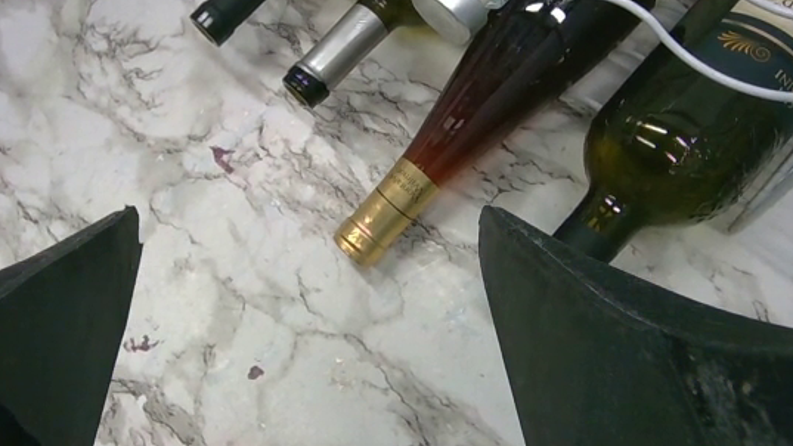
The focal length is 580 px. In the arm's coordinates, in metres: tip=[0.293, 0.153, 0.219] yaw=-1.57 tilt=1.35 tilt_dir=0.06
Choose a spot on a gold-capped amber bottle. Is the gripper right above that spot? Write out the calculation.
Gold-capped amber bottle: pixel (480, 92)
Where the gripper would land: (413, 341)
Error right in the image ≈ 0.054 m
Error up in the image ≈ 0.124 m
Image right, in the arm's axes = (cos(yaw), sin(yaw)) = (cos(-1.57), sin(-1.57)) = (0.001, -1.000)
Image up, in the arm's axes = (-sin(yaw), cos(yaw)) = (1.000, 0.001)
Move = error right × image right + error up × image up = 0.054 × (0.001, -1.000) + 0.124 × (1.000, 0.001) = (0.124, -0.054) m
Goal = tip + move = (0.293, 0.153) + (0.124, -0.054) = (0.417, 0.099) m
Distance to move = √(0.124² + (-0.054)²) = 0.135 m
Lined up (within 0.02 m)? 0.135 ≥ 0.02, so no
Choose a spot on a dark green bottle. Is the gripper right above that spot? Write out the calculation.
Dark green bottle: pixel (680, 151)
Where the gripper would land: (413, 341)
Error right in the image ≈ 0.137 m
Error up in the image ≈ 0.067 m
Image right, in the arm's axes = (cos(yaw), sin(yaw)) = (cos(-1.57), sin(-1.57)) = (0.001, -1.000)
Image up, in the arm's axes = (-sin(yaw), cos(yaw)) = (1.000, 0.001)
Move = error right × image right + error up × image up = 0.137 × (0.001, -1.000) + 0.067 × (1.000, 0.001) = (0.067, -0.137) m
Goal = tip + move = (0.293, 0.153) + (0.067, -0.137) = (0.360, 0.016) m
Distance to move = √(0.067² + (-0.137)²) = 0.153 m
Lined up (within 0.02 m)? 0.153 ≥ 0.02, so no
